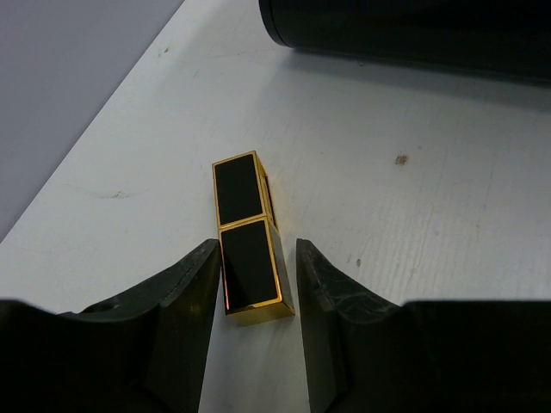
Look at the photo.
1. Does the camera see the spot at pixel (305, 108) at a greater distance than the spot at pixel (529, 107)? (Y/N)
Y
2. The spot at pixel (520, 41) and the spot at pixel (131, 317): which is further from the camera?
spot at pixel (520, 41)
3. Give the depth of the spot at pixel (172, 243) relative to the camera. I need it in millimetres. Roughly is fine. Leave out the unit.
174
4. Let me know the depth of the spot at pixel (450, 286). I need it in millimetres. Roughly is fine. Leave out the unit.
128
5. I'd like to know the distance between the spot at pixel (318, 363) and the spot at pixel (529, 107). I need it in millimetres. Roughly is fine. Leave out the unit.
156
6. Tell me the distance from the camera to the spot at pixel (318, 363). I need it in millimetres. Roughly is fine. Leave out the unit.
74
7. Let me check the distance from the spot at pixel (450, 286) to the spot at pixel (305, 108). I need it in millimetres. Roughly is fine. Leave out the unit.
118
